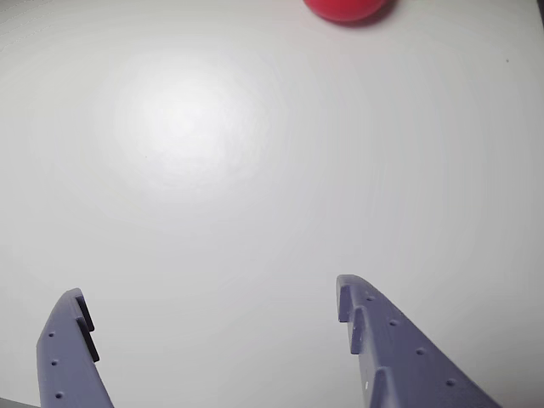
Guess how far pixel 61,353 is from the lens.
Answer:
Somewhere near 0.090 metres.
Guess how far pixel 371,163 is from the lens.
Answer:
About 0.299 metres from the camera.
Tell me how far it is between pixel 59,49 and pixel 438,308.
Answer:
About 0.341 metres.
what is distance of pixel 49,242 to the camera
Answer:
Roughly 0.289 metres.
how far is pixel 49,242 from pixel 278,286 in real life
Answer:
Roughly 0.170 metres in a straight line.
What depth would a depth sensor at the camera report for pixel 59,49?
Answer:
The camera is 0.300 metres from pixel 59,49.
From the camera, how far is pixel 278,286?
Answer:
About 0.292 metres from the camera.
